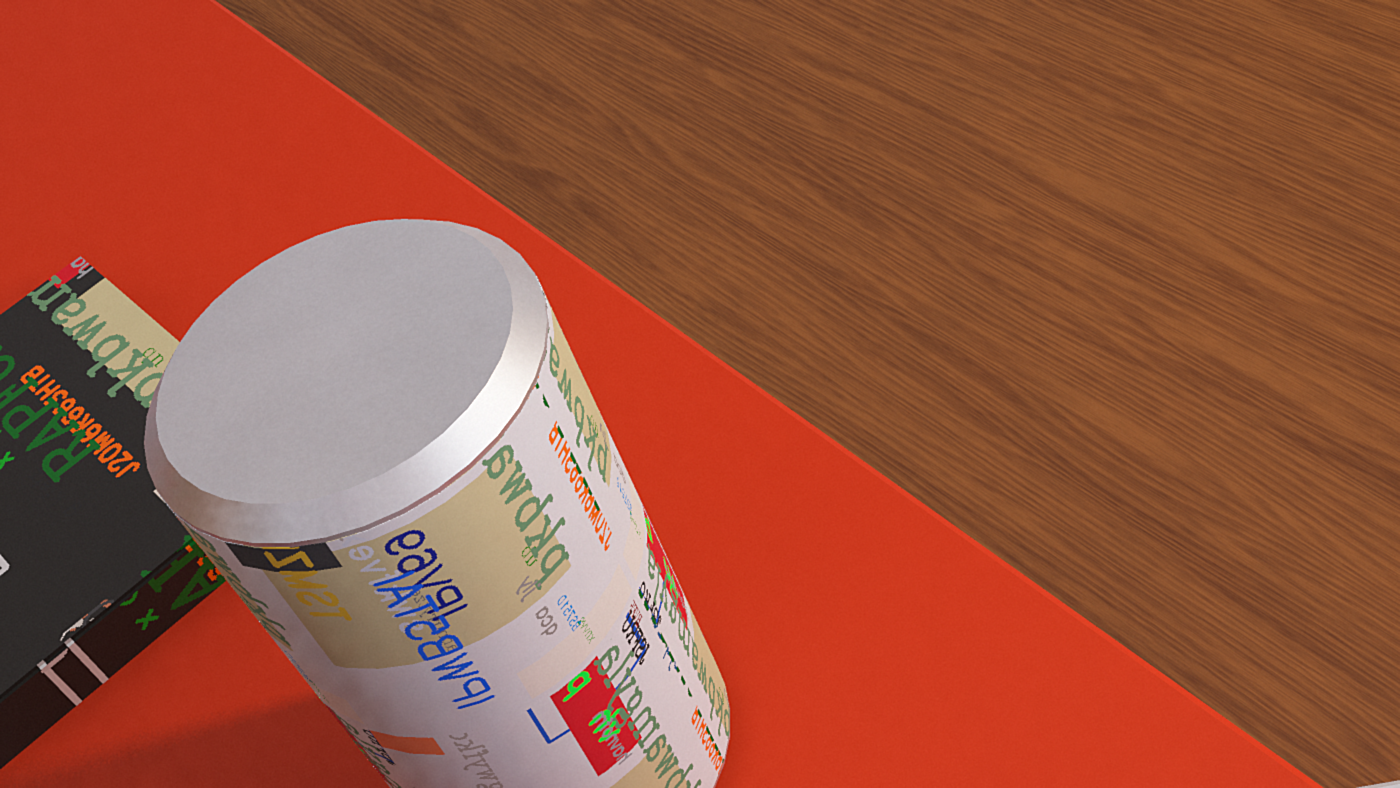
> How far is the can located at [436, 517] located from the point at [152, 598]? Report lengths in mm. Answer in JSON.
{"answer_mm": 174}
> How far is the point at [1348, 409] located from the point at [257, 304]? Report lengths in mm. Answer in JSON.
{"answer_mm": 961}
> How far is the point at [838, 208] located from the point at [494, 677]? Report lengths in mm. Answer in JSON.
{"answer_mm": 1106}
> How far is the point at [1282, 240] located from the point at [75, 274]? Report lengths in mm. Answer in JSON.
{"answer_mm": 941}
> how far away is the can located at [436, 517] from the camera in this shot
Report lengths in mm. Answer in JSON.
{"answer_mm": 249}
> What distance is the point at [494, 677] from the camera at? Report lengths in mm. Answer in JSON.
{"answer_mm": 276}
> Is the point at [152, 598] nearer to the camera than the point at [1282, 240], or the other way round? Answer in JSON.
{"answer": "point at [152, 598]"}
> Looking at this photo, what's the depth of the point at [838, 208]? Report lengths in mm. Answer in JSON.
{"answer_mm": 1356}
